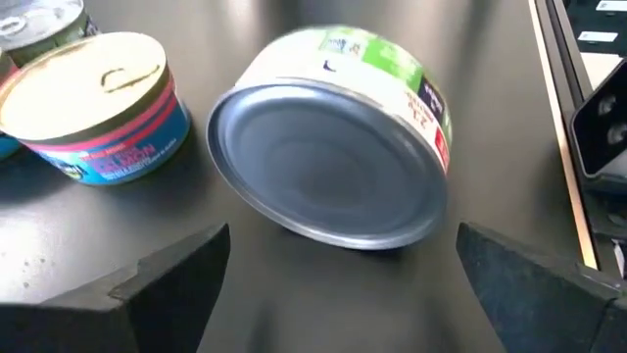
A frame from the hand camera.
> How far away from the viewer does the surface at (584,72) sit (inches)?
about 7.7 in
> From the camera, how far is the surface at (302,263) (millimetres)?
about 140 mm
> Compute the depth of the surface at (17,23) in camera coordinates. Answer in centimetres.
about 23.5 cm
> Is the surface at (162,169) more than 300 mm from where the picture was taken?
no
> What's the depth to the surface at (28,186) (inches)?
about 7.1 in
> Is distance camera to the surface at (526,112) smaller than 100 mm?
no
